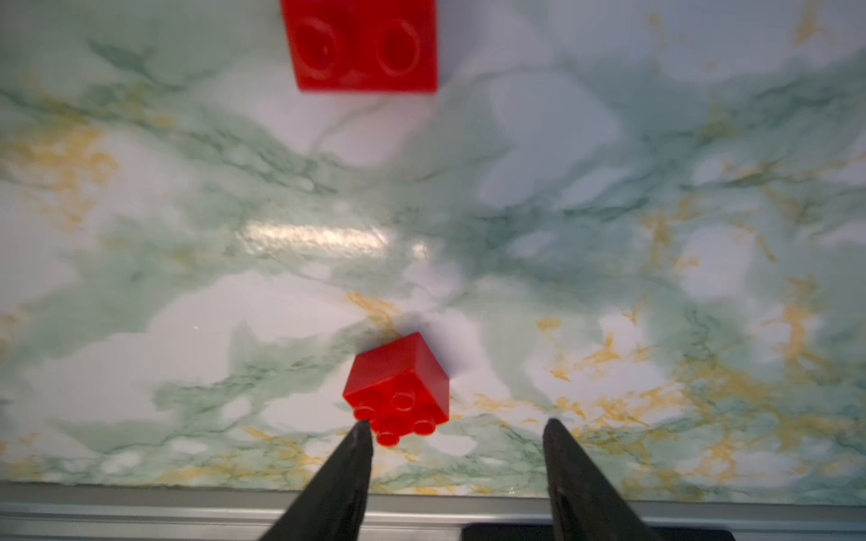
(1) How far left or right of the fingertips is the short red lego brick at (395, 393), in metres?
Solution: left by 0.020 metres
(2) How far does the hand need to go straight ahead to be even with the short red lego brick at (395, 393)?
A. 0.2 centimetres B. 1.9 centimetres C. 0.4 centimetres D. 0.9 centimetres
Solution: B. 1.9 centimetres
